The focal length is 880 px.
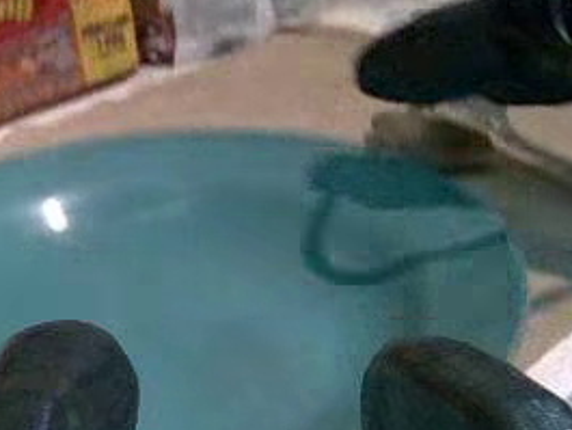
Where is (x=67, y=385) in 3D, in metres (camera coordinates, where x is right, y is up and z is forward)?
(-0.020, -0.016, 0.079)

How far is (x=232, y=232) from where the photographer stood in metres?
0.312

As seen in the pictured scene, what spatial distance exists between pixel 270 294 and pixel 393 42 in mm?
89

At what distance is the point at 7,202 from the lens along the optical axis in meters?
0.323

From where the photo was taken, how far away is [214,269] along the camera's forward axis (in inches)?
11.81

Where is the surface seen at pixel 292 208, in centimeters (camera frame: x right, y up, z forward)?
(0.2, 0.2, 31.5)

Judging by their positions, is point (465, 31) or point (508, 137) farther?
point (508, 137)

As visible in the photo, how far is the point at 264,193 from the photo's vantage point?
322 millimetres

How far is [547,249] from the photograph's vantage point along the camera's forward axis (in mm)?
315

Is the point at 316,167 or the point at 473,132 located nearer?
the point at 316,167

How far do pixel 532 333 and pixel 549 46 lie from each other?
0.082 m

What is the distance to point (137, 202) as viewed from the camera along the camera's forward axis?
1.077 ft

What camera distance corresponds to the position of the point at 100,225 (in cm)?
32.2

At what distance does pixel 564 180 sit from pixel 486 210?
3.77 inches

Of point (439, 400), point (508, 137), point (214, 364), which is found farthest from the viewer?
point (508, 137)

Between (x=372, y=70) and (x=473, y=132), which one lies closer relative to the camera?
(x=372, y=70)

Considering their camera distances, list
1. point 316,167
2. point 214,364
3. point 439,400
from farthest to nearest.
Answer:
1. point 316,167
2. point 214,364
3. point 439,400

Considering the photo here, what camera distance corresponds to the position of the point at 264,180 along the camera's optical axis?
0.326m

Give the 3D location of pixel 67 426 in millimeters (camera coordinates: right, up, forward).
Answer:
(-19, -18, 74)

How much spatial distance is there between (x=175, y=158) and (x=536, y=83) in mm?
136

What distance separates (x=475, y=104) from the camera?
0.285 metres

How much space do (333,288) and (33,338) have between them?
200mm

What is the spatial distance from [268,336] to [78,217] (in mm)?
98
